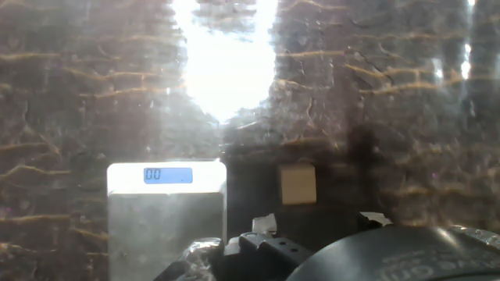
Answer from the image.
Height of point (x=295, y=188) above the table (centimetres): 2.8
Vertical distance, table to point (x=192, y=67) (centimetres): 0.0
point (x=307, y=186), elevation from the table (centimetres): 2.9
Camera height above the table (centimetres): 33.1
